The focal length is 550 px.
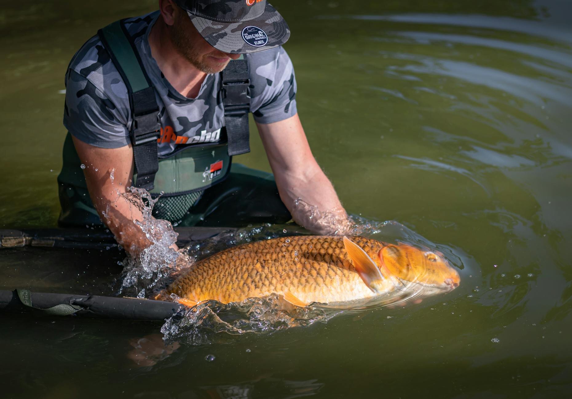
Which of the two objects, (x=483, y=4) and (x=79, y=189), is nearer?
(x=79, y=189)

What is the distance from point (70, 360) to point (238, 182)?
1421mm

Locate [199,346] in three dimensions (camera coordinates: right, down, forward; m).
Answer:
(-0.37, 0.62, 2.31)

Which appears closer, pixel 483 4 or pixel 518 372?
pixel 518 372

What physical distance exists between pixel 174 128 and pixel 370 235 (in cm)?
121

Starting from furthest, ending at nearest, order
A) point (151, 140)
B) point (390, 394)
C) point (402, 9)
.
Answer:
point (402, 9) > point (151, 140) > point (390, 394)

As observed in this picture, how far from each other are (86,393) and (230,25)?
1.56 meters

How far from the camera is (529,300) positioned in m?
2.56

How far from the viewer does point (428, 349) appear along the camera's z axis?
2.31 meters

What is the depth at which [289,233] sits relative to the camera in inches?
119

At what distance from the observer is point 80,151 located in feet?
8.27

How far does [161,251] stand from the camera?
2584 millimetres

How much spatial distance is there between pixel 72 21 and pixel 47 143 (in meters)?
3.09

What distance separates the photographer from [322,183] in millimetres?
3051

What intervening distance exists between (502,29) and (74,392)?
233 inches

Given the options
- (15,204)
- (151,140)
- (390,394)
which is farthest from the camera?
(15,204)

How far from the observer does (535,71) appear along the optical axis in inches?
207

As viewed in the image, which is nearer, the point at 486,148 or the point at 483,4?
the point at 486,148

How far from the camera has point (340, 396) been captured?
207 centimetres

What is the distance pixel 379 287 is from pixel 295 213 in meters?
0.95

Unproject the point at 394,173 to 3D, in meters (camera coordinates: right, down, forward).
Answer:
(0.79, -0.19, 3.95)

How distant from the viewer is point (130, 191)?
2.65 meters

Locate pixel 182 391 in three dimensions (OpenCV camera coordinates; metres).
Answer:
(-0.39, 0.73, 2.08)
